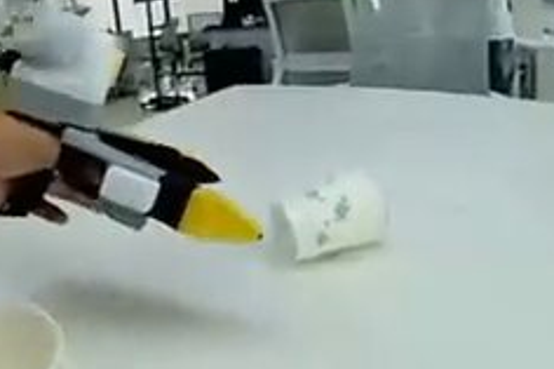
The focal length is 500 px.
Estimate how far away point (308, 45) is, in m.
2.229
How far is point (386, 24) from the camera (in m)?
1.452
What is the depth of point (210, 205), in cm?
30.7
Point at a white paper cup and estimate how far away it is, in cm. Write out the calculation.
Position in the image: (332, 219)
Edges: (320, 186), (337, 252)
Span in pixels = √((337 − 320)² + (252 − 186)²) = 68 px
True span ≈ 5.5 cm
Depth = focal length × true span / span in pixels = 500 × 5.5 / 68 = 40.4 cm
